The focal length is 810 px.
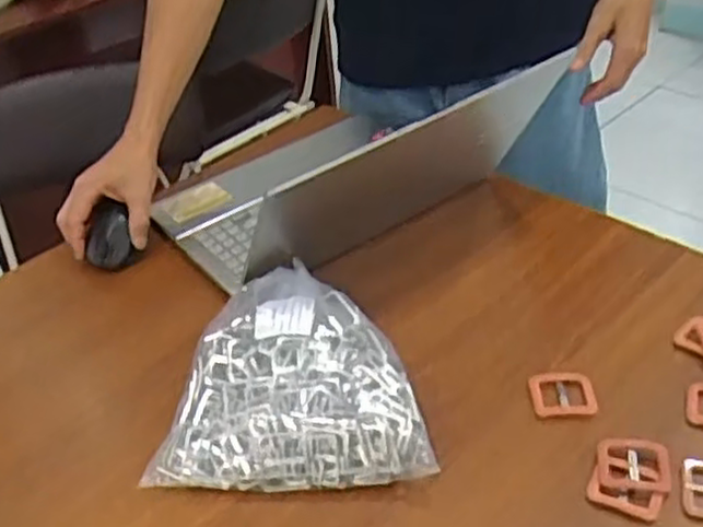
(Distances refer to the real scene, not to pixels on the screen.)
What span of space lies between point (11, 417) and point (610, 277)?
0.592 metres

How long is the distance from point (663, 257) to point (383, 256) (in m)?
0.282

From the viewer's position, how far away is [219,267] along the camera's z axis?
86.6cm

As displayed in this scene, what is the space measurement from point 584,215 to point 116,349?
1.723 ft

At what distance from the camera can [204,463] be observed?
2.124ft

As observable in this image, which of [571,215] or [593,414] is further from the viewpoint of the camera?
[571,215]

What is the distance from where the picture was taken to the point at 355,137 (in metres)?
1.072

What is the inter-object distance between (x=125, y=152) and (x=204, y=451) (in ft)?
1.254

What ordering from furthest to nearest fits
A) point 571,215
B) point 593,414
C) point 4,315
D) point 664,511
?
point 571,215 > point 4,315 > point 593,414 > point 664,511

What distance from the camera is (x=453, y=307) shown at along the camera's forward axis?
2.624ft

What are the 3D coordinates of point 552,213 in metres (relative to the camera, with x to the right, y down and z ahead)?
(0.225, -0.056, 0.920)

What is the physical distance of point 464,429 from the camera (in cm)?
68.6

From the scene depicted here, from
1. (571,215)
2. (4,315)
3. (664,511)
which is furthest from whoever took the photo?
(571,215)

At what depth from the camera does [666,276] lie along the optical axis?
0.817 metres

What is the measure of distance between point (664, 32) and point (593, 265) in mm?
2134

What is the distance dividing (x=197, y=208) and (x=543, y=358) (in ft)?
1.452

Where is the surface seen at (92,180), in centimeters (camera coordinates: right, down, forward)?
(-28.2, -9.0, 86.6)

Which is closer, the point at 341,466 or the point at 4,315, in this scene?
the point at 341,466

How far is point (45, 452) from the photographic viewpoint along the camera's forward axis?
2.288 ft

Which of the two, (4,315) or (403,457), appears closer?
(403,457)

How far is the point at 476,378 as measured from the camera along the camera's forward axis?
728 millimetres

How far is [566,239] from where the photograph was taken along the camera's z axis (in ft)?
2.872

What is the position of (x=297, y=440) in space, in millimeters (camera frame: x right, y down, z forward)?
(-43, 141, 643)
